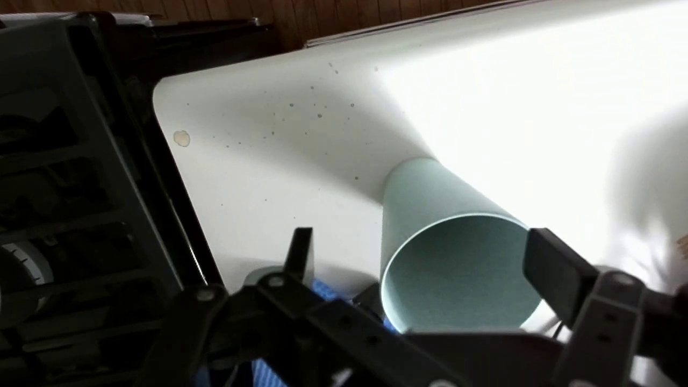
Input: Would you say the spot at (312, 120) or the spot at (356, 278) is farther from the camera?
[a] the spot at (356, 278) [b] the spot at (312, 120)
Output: a
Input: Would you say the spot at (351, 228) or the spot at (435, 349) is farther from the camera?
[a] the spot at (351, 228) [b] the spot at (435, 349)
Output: a
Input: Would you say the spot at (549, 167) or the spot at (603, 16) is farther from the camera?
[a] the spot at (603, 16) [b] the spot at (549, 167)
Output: b
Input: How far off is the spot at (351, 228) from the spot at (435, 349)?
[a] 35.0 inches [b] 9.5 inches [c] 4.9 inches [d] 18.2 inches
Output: b
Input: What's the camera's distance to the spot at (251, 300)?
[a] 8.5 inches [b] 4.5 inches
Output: b
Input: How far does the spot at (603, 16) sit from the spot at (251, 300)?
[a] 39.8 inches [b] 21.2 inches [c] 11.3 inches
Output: c
